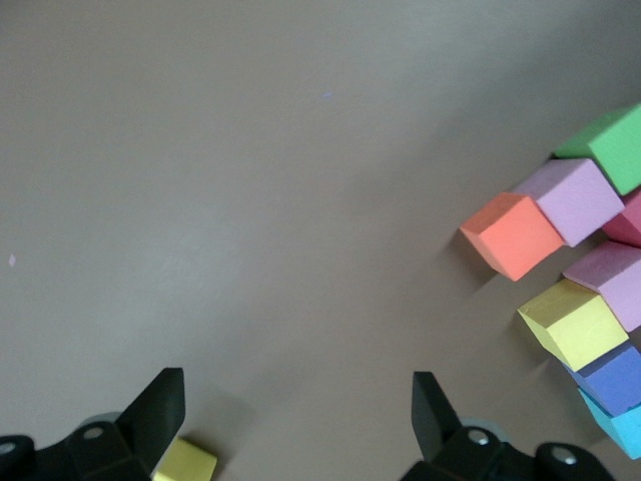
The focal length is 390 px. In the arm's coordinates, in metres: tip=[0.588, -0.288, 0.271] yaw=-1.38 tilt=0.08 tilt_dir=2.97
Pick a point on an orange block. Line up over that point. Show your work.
Orange block: pixel (511, 232)
Going straight down, the gripper lands at: (321, 260)
Gap right in the picture ≈ 0.184 m
Gap up in the picture ≈ 0.035 m
Picture right, in the arm's axes = (cos(yaw), sin(yaw)) = (cos(-1.38), sin(-1.38)) = (0.190, -0.982)
Picture up, in the arm's axes = (-sin(yaw), cos(yaw)) = (0.982, 0.190)
Move = gap right × picture right + gap up × picture up = 0.184 × (0.190, -0.982) + 0.035 × (0.982, 0.190) = (0.069, -0.174) m
Goal = tip + move = (0.588, -0.288) + (0.069, -0.174) = (0.657, -0.462) m
Length of the move = √(0.069² + (-0.174)²) = 0.187 m
Lined up already (within 0.02 m)? 0.187 ≥ 0.02, so no
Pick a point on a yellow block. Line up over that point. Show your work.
Yellow block: pixel (571, 320)
Going straight down, the gripper lands at: (321, 260)
Gap right in the picture ≈ 0.251 m
Gap up in the picture ≈ -0.055 m
Picture right, in the arm's axes = (cos(yaw), sin(yaw)) = (cos(-1.38), sin(-1.38)) = (0.190, -0.982)
Picture up, in the arm's axes = (-sin(yaw), cos(yaw)) = (0.982, 0.190)
Move = gap right × picture right + gap up × picture up = 0.251 × (0.190, -0.982) + (-0.055) × (0.982, 0.190) = (-0.006, -0.257) m
Goal = tip + move = (0.588, -0.288) + (-0.006, -0.257) = (0.582, -0.545) m
Length of the move = √((-0.006)² + (-0.257)²) = 0.257 m
Lined up already (within 0.02 m)? 0.257 ≥ 0.02, so no
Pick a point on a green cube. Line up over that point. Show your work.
Green cube: pixel (611, 140)
Going straight down, the gripper lands at: (321, 260)
Gap right in the picture ≈ 0.269 m
Gap up in the picture ≈ 0.118 m
Picture right, in the arm's axes = (cos(yaw), sin(yaw)) = (cos(-1.38), sin(-1.38)) = (0.190, -0.982)
Picture up, in the arm's axes = (-sin(yaw), cos(yaw)) = (0.982, 0.190)
Move = gap right × picture right + gap up × picture up = 0.269 × (0.190, -0.982) + 0.118 × (0.982, 0.190) = (0.167, -0.242) m
Goal = tip + move = (0.588, -0.288) + (0.167, -0.242) = (0.755, -0.530) m
Length of the move = √(0.167² + (-0.242)²) = 0.294 m
Lined up already (within 0.02 m)? 0.294 ≥ 0.02, so no
